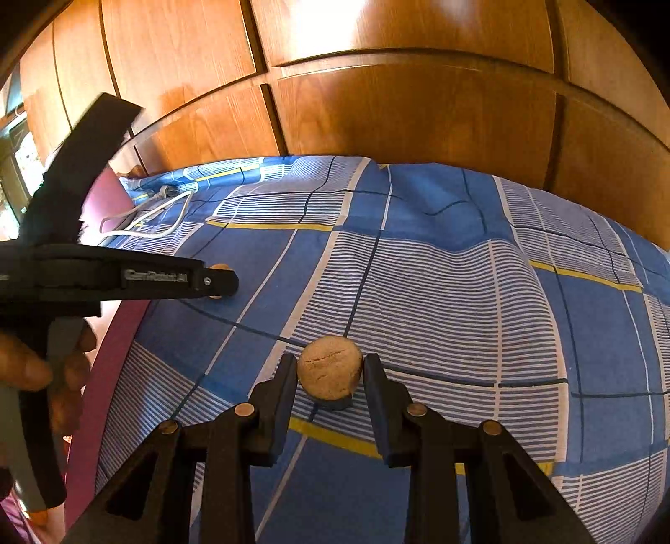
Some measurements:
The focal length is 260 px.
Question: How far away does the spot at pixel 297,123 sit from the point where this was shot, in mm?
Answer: 305 mm

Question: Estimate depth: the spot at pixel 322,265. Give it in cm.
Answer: 20 cm

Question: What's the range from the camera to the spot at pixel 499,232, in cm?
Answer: 17 cm

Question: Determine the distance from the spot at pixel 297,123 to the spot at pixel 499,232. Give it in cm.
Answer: 30 cm

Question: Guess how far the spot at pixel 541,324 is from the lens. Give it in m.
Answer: 0.11 m

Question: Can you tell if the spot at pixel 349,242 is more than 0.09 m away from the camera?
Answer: Yes

